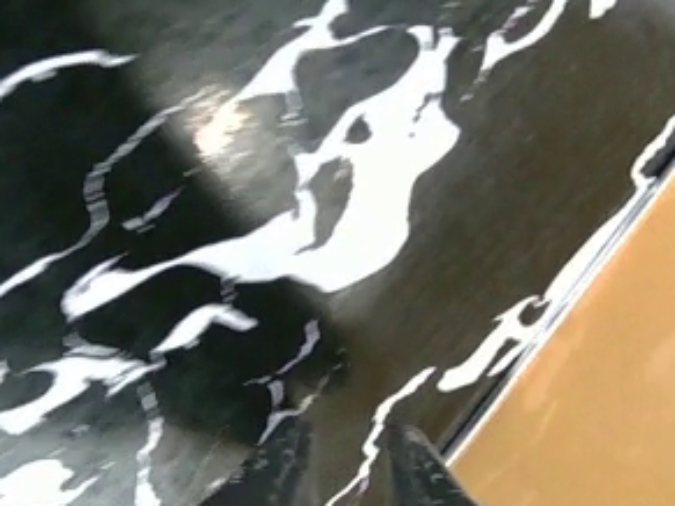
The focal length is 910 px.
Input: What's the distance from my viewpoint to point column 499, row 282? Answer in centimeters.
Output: ~15.3 centimeters
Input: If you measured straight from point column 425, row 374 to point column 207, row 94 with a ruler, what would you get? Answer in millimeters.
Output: ~72 millimeters
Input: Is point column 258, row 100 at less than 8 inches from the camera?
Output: Yes
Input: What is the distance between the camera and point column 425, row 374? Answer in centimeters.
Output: ~15.7 centimeters
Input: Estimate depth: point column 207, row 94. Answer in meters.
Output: ~0.106 meters
